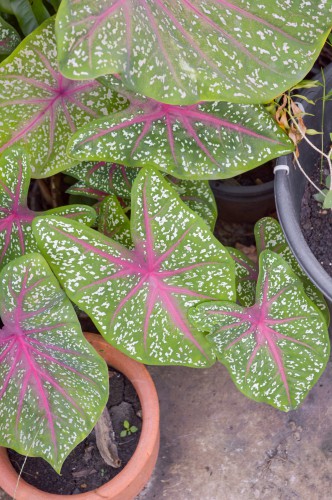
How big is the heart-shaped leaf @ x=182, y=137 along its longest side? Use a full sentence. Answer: In the real world, the longest dimension of the heart-shaped leaf @ x=182, y=137 is about 220 millimeters.
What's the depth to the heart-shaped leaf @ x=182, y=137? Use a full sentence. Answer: Measured from the camera, the heart-shaped leaf @ x=182, y=137 is 962 millimeters away.
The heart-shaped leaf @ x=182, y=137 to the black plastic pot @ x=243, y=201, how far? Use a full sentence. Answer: The heart-shaped leaf @ x=182, y=137 and the black plastic pot @ x=243, y=201 sit about 246 millimeters from each other.
